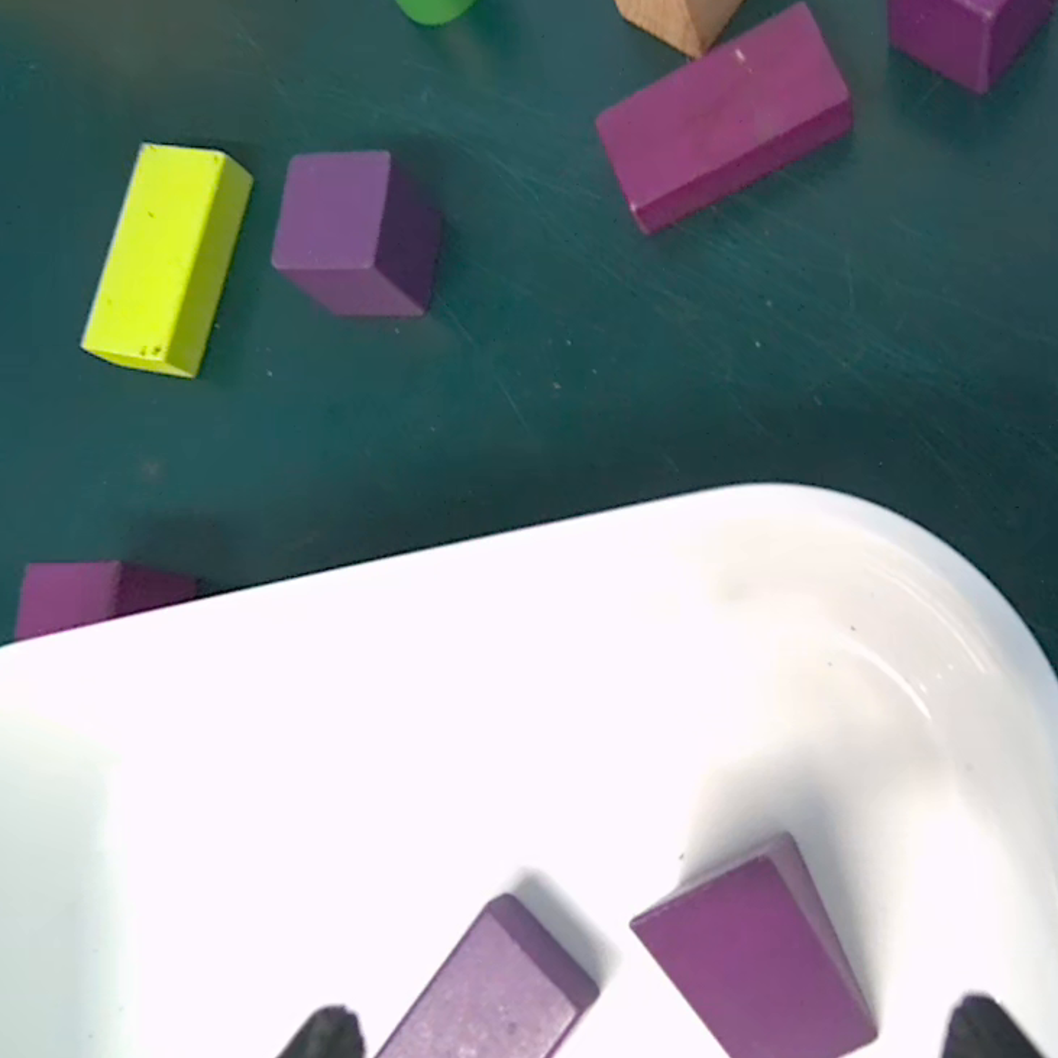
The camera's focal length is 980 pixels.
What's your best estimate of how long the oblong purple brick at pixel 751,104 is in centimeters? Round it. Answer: 6
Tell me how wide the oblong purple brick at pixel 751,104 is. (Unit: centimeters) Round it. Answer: 3
